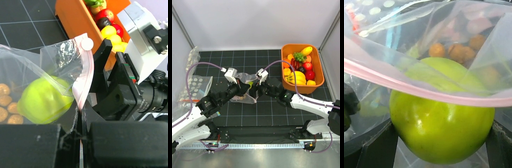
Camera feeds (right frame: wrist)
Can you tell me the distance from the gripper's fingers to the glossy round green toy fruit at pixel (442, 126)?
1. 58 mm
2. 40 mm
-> 2
